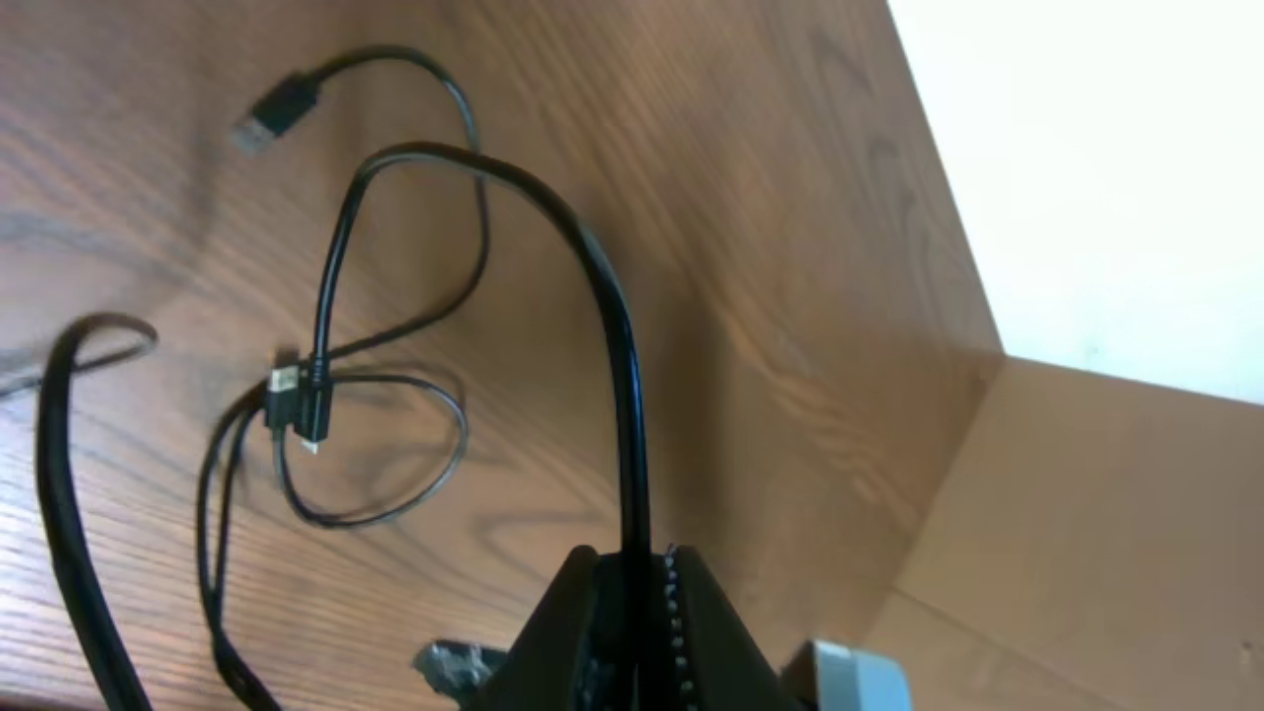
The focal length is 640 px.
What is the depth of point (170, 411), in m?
0.298
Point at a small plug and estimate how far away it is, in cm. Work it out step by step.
Position in the image: (287, 101)
Edge pixels: (241, 147), (309, 79)
Size in the image = sqrt((309 - 241)^2 + (147 - 79)^2) = 96 px
Actual size ≈ 4.5 cm
Depth = focal length * actual size / size in the image = 640 * 4.5 / 96 = 30.0 cm
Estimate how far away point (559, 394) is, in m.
0.446
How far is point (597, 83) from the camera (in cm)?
40.5
